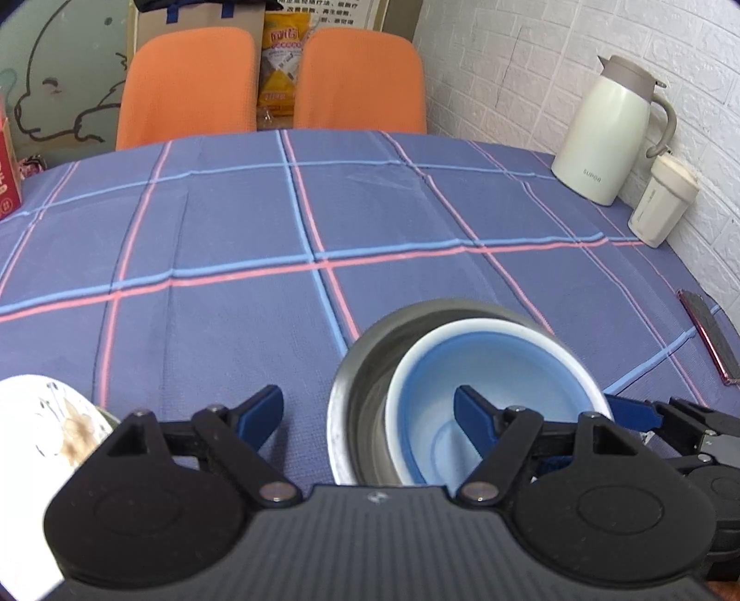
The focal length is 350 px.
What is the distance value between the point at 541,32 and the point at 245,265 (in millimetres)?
853

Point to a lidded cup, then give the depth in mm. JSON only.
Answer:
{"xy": [662, 204], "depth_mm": 375}

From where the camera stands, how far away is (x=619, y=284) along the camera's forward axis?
1.044 feet

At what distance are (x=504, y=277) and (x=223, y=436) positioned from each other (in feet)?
0.84

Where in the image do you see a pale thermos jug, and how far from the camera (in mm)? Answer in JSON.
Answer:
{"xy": [606, 134], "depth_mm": 404}

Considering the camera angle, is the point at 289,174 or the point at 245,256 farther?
the point at 289,174

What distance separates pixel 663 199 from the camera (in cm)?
37.1

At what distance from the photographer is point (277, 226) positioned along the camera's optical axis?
26.7 centimetres

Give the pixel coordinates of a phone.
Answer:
[708,338]

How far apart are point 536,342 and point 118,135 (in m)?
0.94

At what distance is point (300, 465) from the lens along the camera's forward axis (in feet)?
0.49

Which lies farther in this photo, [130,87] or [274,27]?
[274,27]

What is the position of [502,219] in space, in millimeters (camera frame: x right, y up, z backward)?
(131, 94, -349)

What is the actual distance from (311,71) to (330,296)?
0.77 metres

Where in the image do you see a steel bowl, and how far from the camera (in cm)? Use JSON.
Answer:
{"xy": [356, 402], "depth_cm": 13.5}

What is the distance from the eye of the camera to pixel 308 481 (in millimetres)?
144

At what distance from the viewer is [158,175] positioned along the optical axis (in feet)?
0.97

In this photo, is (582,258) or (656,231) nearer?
(582,258)

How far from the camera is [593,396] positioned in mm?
136

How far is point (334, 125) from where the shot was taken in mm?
803

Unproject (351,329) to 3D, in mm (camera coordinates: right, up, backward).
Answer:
(-18, -14, -211)
